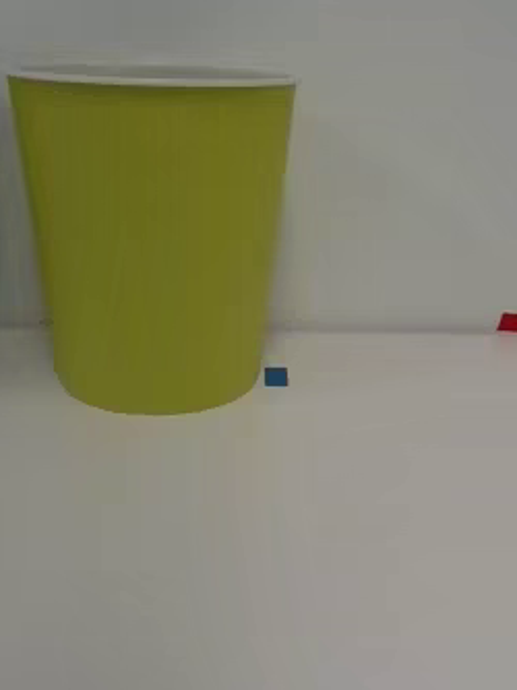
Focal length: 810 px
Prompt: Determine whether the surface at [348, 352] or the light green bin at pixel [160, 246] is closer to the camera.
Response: The light green bin at pixel [160, 246].

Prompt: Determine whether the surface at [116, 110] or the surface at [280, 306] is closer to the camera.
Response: The surface at [116, 110].

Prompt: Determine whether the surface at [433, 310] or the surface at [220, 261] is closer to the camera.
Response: The surface at [220, 261].

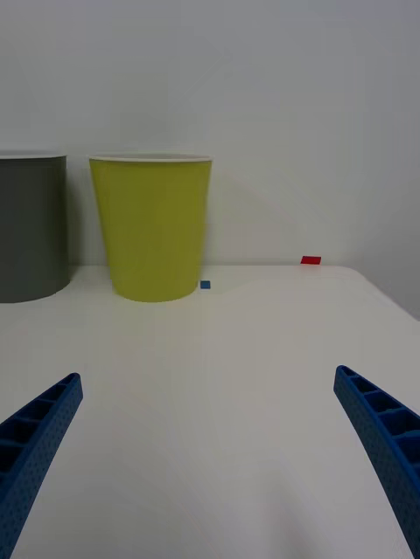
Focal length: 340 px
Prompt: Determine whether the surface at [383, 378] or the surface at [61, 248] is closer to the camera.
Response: The surface at [383, 378].

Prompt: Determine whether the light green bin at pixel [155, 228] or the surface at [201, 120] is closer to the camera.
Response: The light green bin at pixel [155, 228].

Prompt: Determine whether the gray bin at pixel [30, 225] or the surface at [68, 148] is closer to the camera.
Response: The gray bin at pixel [30, 225].

